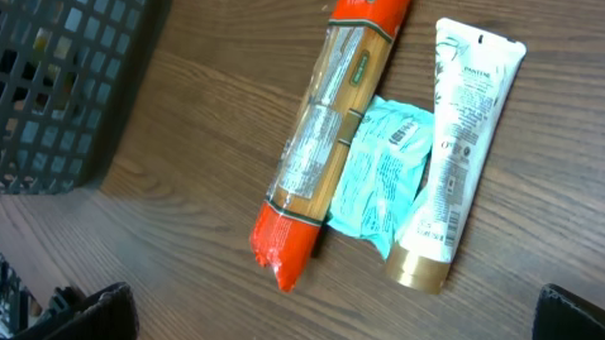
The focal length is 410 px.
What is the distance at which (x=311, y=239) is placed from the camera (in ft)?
1.199

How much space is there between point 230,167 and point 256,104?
0.079 meters

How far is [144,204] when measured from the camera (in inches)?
22.05

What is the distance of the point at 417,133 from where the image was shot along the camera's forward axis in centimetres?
33.3

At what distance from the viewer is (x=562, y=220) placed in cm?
28.6

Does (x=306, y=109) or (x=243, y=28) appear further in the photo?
(x=243, y=28)

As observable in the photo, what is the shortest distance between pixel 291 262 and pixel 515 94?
0.234 metres

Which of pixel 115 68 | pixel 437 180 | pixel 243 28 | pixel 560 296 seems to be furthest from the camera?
pixel 115 68

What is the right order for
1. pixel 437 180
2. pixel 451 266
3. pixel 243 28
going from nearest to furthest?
pixel 437 180 < pixel 451 266 < pixel 243 28

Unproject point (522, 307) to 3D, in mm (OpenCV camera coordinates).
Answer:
(162, 102, 292)

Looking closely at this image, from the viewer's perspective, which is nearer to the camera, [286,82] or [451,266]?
[451,266]

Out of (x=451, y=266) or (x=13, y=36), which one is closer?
(x=451, y=266)

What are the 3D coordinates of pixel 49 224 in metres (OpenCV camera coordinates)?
(-0.402, 0.086, 0.687)

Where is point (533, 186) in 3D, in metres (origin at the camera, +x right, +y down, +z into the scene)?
(0.177, 0.013, 0.301)

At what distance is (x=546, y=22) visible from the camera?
31.5 centimetres

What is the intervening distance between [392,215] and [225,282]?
0.218 metres

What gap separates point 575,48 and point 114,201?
1.899 feet

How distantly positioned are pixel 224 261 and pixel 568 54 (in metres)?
0.385

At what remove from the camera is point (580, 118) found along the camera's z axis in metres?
0.291

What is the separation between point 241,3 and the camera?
1.732 ft

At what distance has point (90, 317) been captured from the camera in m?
0.082

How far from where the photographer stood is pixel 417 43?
377mm

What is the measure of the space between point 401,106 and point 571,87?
13.4 centimetres
